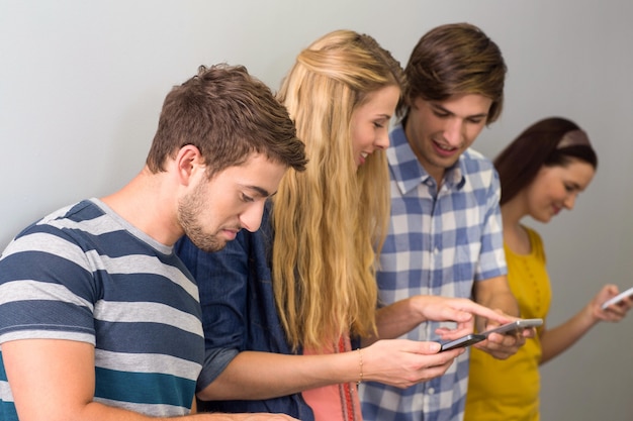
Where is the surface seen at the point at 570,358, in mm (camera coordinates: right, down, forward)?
(984, 575, 3373)

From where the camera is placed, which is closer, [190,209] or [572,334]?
[190,209]

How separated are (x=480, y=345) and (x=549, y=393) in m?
1.39

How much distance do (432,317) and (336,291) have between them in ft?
1.00

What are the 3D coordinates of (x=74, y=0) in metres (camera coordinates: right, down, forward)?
(-0.40, -0.35, 1.45)

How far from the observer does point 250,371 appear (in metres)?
1.57

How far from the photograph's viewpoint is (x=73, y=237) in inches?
47.0

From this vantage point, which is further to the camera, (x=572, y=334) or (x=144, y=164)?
(x=572, y=334)

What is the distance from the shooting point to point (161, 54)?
5.31ft

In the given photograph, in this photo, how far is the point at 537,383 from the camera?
2.46m

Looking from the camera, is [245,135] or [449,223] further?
[449,223]

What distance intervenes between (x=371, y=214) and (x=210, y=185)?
2.03 feet

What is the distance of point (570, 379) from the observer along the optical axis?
3375 millimetres

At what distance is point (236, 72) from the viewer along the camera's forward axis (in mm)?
1355

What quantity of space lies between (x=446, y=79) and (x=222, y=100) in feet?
2.78

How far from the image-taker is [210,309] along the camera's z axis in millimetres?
1556

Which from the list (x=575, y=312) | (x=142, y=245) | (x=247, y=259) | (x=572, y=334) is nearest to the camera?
(x=142, y=245)

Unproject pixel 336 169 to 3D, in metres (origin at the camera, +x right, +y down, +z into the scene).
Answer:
(0.04, -0.08, 1.65)

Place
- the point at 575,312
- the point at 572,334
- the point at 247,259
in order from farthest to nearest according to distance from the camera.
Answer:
the point at 575,312
the point at 572,334
the point at 247,259

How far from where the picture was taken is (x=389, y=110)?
5.66 feet

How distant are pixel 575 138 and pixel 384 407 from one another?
106 cm

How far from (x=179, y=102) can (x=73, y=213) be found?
23cm

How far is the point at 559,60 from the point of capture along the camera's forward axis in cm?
295
